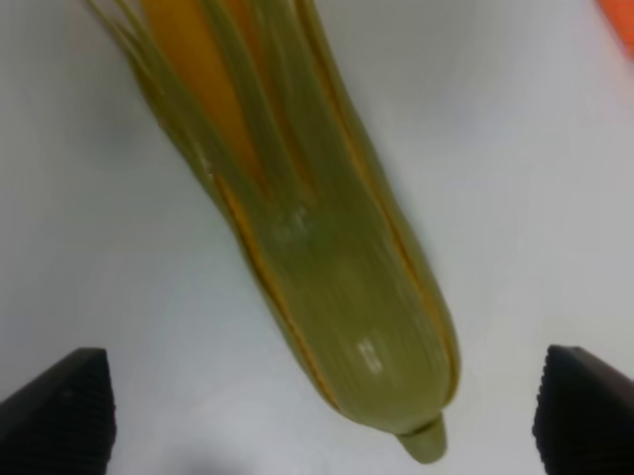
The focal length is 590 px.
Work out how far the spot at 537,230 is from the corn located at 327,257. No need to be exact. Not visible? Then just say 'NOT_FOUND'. About 8 centimeters
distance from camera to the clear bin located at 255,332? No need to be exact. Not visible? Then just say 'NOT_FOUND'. NOT_FOUND
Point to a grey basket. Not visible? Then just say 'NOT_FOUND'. NOT_FOUND
